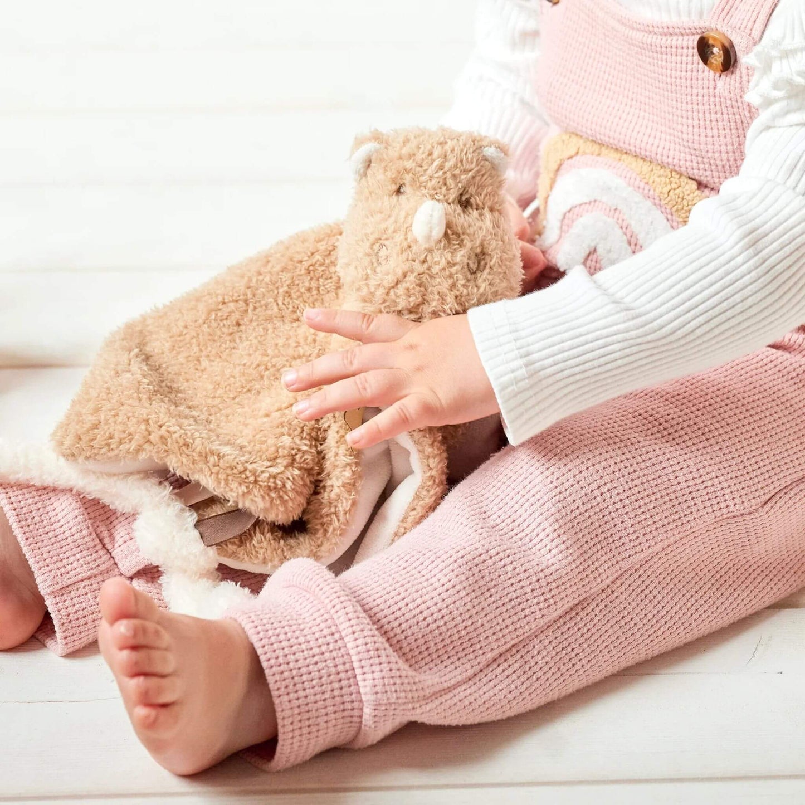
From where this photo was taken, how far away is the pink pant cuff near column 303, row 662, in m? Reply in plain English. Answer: The pink pant cuff near column 303, row 662 sits 0.643 m from the camera.
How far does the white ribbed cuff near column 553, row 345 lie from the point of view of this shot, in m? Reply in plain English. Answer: Along the camera's viewing axis, the white ribbed cuff near column 553, row 345 is 0.703 m out.
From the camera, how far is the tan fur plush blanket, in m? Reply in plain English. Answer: The range from the camera to the tan fur plush blanket is 0.769 m.
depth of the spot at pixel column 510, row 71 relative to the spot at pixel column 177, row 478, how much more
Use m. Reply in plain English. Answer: Seen from the camera, the spot at pixel column 510, row 71 lies further off than the spot at pixel column 177, row 478 by about 0.212 m.
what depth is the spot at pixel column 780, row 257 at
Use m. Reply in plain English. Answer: In this image, the depth of the spot at pixel column 780, row 257 is roughly 0.718 m.
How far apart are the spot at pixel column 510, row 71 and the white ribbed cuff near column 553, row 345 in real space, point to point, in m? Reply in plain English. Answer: As the crow flies, the spot at pixel column 510, row 71 to the white ribbed cuff near column 553, row 345 is 0.305 m.
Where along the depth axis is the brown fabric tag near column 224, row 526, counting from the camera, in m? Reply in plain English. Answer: The estimated depth of the brown fabric tag near column 224, row 526 from the camera is 0.719 m.
